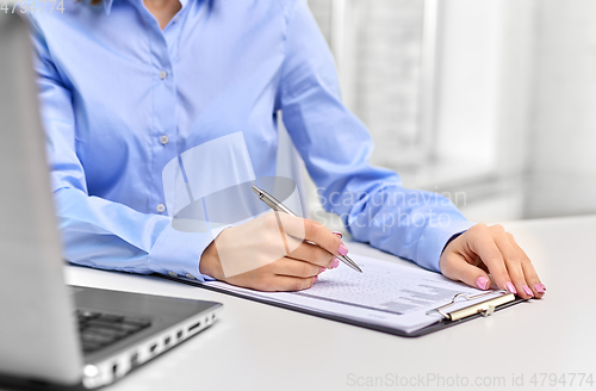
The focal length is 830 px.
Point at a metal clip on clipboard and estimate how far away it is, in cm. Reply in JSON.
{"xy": [473, 308], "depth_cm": 74.8}
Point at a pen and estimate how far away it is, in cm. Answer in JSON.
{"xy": [290, 212], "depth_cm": 82.1}
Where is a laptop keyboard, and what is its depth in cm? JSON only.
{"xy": [106, 328], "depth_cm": 60.6}
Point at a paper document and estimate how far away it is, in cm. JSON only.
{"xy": [376, 293], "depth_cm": 78.9}
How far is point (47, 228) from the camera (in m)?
0.505
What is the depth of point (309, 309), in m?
0.745
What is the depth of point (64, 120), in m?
1.049
